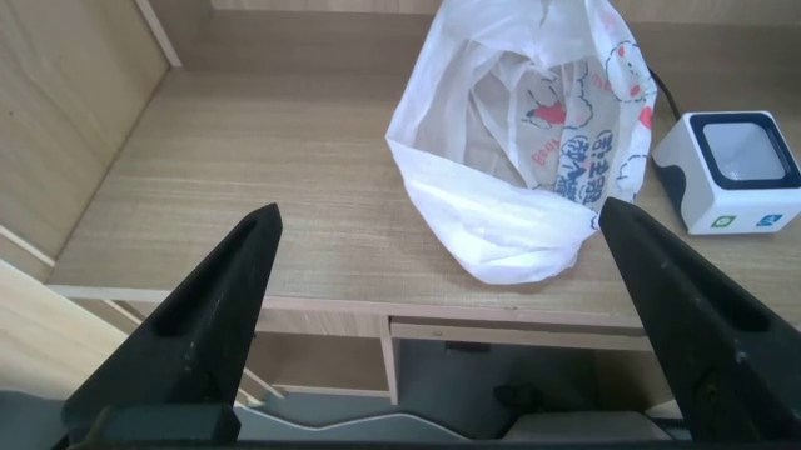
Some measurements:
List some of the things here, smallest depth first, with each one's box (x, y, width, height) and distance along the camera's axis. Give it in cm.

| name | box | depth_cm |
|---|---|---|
| white barcode scanner box | [652, 111, 149, 124] | 38.8 |
| white plastic bag | [387, 0, 269, 284] | 48.8 |

